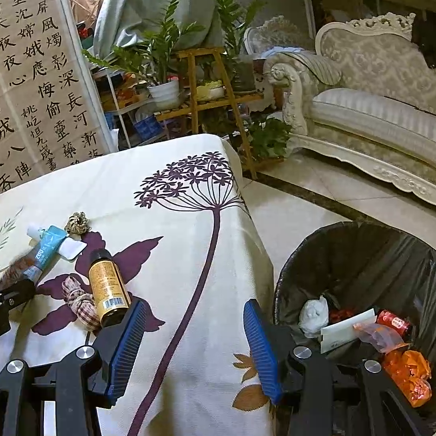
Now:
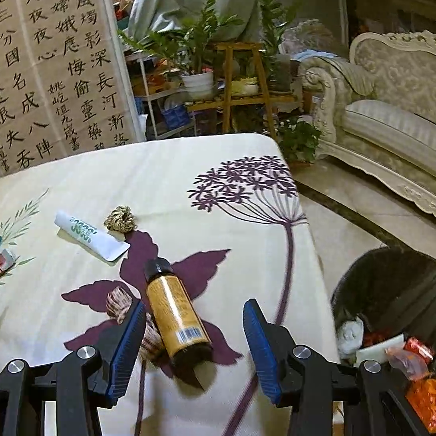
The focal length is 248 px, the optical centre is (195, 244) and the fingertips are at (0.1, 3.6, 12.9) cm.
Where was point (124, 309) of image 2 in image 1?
[73, 292]
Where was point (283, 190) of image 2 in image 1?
[218, 180]
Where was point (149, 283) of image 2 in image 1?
[90, 268]
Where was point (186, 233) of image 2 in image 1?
[129, 228]
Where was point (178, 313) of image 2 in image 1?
[108, 288]
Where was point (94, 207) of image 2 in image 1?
[59, 217]
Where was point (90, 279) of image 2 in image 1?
[53, 275]
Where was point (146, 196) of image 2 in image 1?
[101, 202]
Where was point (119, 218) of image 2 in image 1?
[74, 222]
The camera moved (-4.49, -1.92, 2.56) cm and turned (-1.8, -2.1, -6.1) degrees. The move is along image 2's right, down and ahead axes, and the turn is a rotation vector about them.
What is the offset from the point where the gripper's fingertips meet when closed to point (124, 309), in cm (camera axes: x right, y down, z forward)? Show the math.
Match in image 1: (73, 292)
Lens distortion: too large to triangulate
Depth by eye ≈ 14.3 cm
Right of the camera ≈ -4.3 cm
Down from the camera ≈ 4.0 cm
Offset = (right, down, depth) - fingertips = (-4.3, 4.0, 14.3) - (0.1, 3.6, 12.9) = (-4.4, 0.4, 1.4) cm
Is that point where the fingertips would close? maybe
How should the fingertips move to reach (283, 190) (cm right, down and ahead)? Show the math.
Match in image 1: (218, 180)
Lens distortion: too large to triangulate
Depth by eye ≈ 22.4 cm
Right of the camera ≈ 8.5 cm
Down from the camera ≈ -5.2 cm
Offset = (right, down, depth) - fingertips = (8.5, -5.2, 22.4) - (0.1, 3.6, 12.9) = (8.4, -8.8, 9.5) cm
Is that point where the fingertips would close? no
